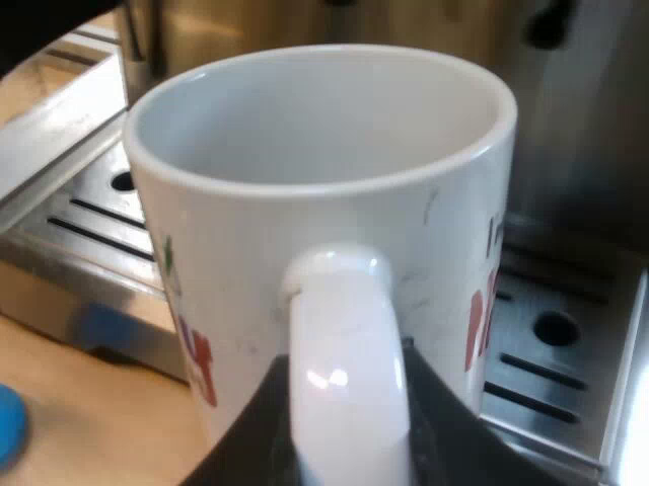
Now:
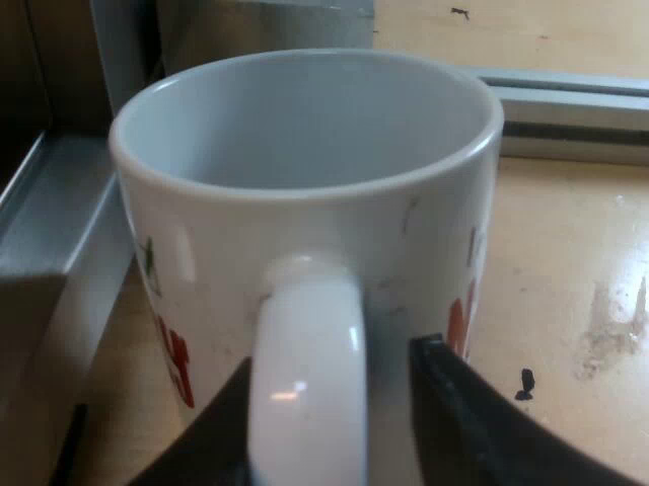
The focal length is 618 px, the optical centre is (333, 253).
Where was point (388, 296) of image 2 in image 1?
moved
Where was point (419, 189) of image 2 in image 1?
moved
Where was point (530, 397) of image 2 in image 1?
out of view
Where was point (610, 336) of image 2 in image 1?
out of view
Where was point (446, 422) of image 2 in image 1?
on the gripper
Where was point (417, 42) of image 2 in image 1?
out of view
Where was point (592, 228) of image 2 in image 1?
out of view
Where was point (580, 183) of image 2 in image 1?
out of view
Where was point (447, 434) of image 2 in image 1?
on the gripper
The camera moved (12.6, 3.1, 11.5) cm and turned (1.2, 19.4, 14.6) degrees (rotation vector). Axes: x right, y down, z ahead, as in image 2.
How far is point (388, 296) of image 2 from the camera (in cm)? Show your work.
Match in image 1: it moved, so can't triangulate
Depth by eye ~ 11.2 cm
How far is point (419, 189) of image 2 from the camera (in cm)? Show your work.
Match in image 1: it moved, so can't triangulate
Depth by eye ~ 10.3 cm
